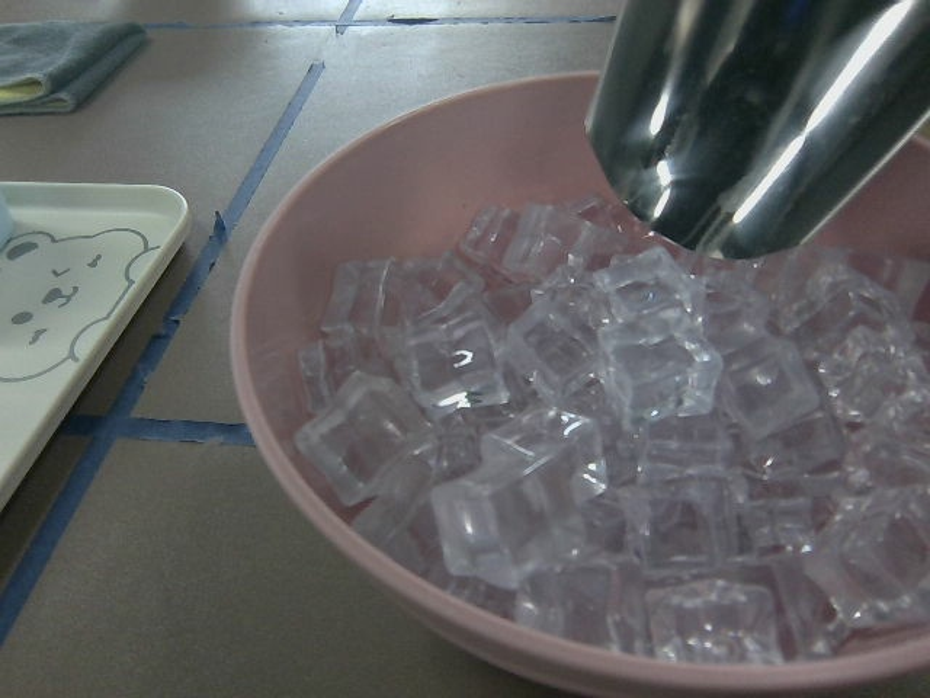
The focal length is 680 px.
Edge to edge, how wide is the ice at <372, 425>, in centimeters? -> 2.9 cm
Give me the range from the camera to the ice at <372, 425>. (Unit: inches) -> 6.6 in
